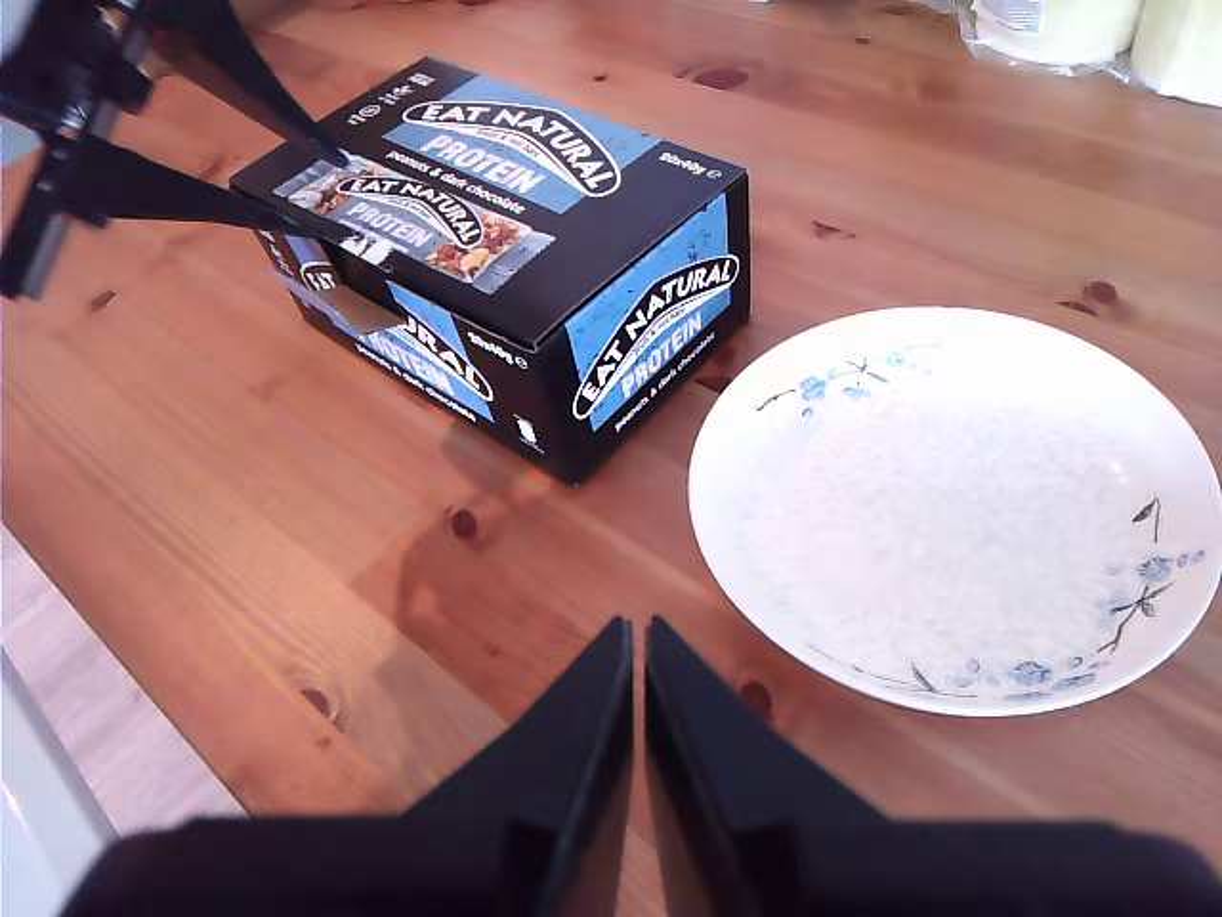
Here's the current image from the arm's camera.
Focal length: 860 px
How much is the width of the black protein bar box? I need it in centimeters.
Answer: 16cm
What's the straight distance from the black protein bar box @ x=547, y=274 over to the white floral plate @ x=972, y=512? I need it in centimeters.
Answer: 20cm
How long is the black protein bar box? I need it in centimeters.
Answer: 24cm
